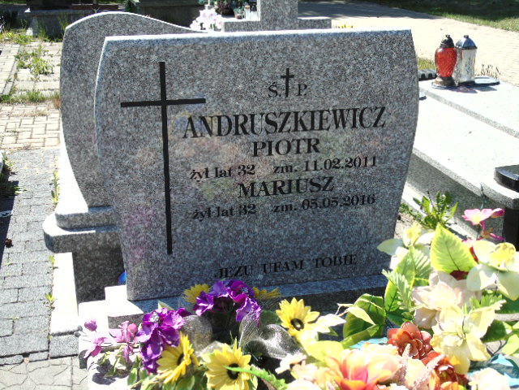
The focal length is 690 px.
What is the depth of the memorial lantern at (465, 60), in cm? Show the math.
Edge pixels: (466, 34), (464, 85)
Real span ≈ 34.1 cm
Span in the image = sqrt((466 - 464)^2 + (85 - 34)^2) = 51 px
Depth = focal length * real span / span in the image = 690 * 34.1 / 51 = 461.4 cm
